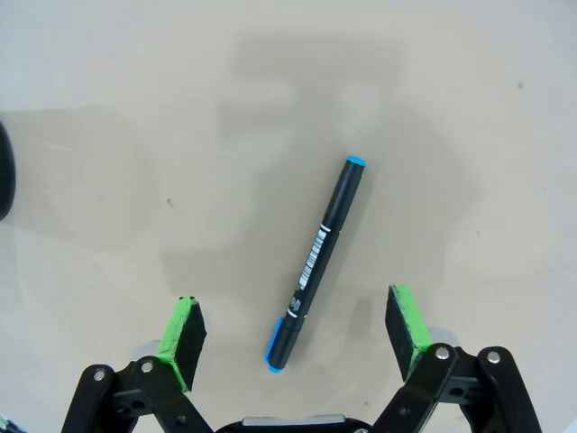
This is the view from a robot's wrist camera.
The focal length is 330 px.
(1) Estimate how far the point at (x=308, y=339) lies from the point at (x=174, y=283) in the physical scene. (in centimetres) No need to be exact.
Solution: 9 cm.
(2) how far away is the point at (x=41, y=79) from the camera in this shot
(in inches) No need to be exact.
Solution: 5 in.
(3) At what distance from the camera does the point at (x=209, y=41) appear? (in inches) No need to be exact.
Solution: 5 in.
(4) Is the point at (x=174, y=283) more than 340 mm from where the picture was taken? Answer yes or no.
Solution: No.
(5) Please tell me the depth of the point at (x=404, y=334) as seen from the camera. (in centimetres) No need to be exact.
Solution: 11 cm.
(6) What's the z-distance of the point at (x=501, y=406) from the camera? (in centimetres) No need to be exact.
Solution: 7 cm.
